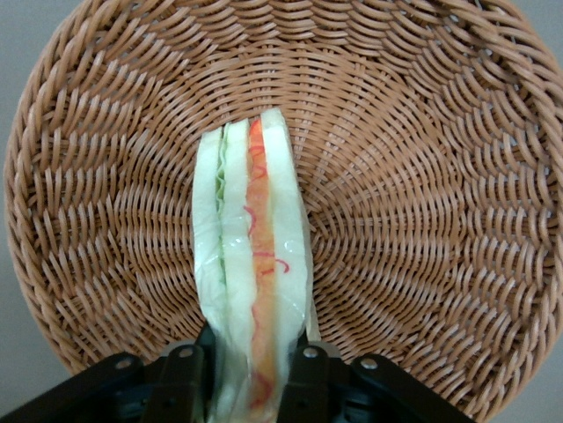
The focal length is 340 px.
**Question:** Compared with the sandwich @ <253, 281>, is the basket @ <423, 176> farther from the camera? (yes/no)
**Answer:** yes

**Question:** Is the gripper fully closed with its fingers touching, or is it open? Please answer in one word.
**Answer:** Open

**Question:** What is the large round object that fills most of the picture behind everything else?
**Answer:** A woven wicker basket

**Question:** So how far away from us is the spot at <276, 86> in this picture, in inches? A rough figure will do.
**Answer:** 8 inches

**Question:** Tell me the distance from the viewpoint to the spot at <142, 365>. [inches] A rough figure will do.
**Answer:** 4 inches

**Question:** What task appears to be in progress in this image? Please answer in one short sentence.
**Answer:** The gripper appears to be placing a wrapped sandwich into a basket or picking it up from there.

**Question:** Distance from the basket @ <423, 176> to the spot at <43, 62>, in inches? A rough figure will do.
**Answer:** 8 inches

